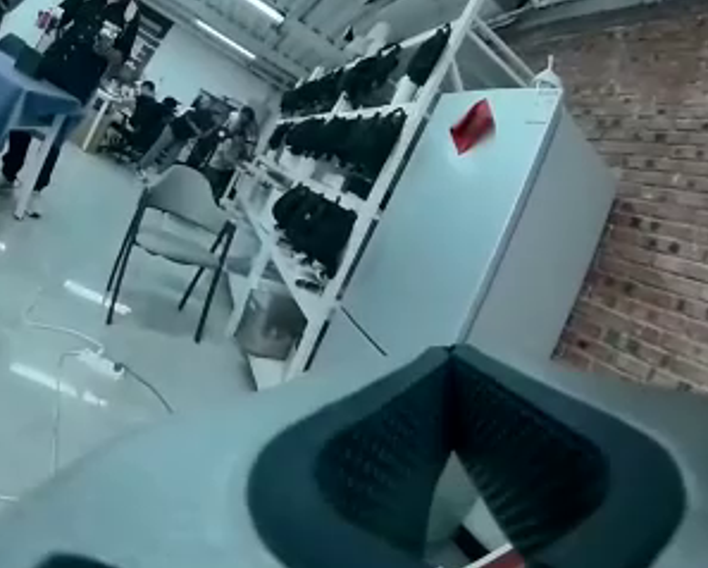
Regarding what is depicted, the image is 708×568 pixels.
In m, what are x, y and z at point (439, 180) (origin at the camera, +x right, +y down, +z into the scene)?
(0.256, -0.309, 1.038)

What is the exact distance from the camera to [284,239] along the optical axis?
2.17m

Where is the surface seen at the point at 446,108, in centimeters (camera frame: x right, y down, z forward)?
(30.6, -59.2, 109.7)

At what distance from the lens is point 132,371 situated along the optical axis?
59.08 inches

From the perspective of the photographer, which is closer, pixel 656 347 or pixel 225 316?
pixel 656 347

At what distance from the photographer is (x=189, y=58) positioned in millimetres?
4366

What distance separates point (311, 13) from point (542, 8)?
3.15m

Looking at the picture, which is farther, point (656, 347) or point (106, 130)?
point (106, 130)

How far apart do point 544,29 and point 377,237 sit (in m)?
1.70

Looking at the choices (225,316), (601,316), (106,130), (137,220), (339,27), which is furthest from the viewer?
(106,130)

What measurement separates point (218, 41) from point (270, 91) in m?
1.06

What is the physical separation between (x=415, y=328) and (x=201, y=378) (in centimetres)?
118.4

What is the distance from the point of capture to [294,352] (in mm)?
1806

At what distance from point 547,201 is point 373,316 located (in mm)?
615

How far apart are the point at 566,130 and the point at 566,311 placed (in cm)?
61.9

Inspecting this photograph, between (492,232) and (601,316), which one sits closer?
(492,232)

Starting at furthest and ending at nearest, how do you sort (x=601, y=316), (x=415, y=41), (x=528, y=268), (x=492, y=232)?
(x=415, y=41) → (x=601, y=316) → (x=528, y=268) → (x=492, y=232)

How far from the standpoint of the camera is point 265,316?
178.0 centimetres

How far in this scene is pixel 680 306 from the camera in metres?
0.85

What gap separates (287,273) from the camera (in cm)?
174.7

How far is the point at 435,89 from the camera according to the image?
1170 mm

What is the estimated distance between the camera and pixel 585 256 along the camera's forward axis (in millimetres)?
1050

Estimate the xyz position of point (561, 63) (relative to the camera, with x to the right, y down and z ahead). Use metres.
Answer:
(1.061, -1.112, 1.415)
